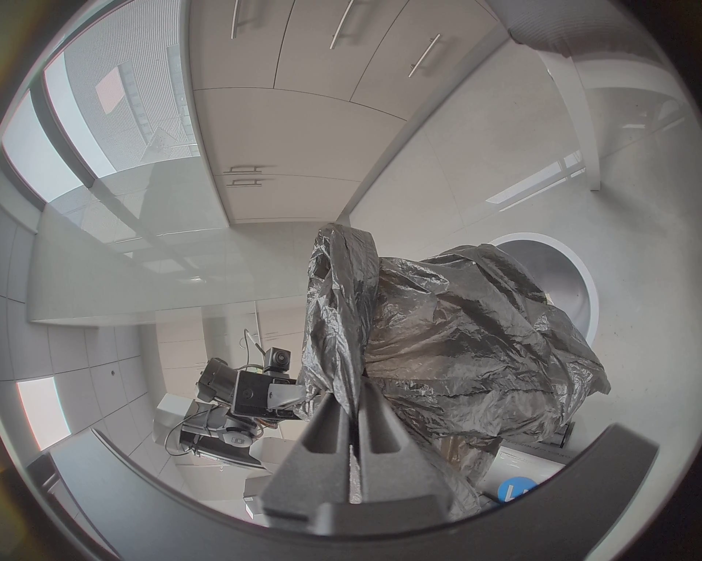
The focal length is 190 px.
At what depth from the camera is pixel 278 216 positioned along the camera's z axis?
100.7cm

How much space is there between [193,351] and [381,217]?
9.287 ft

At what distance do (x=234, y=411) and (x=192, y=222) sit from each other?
117.3 cm

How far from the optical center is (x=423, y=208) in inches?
26.70

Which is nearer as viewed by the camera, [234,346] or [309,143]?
[309,143]

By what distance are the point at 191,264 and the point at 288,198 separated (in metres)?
0.642

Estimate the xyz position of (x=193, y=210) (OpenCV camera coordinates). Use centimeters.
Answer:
(-93.9, -41.7, 87.3)

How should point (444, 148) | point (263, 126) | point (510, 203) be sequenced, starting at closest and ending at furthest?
point (510, 203) < point (263, 126) < point (444, 148)

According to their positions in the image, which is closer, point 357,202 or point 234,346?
point 357,202

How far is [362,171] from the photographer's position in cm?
78.1

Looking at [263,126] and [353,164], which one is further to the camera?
[353,164]

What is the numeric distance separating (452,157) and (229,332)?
10.085 ft

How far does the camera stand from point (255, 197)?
2.609ft

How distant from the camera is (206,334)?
215.5cm

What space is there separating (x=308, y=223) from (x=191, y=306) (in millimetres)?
830

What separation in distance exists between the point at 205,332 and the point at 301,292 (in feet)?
7.058

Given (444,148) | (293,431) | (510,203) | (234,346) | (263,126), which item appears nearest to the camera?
(510,203)

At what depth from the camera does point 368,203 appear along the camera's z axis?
1030 mm

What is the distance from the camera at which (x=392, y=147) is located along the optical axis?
0.710 meters

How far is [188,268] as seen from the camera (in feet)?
2.698

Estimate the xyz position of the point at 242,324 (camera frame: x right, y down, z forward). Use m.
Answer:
(-1.576, 0.630, 2.470)

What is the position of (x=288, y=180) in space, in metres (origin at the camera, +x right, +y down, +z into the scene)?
(-0.278, -0.442, 0.749)

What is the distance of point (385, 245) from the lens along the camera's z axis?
93.6cm
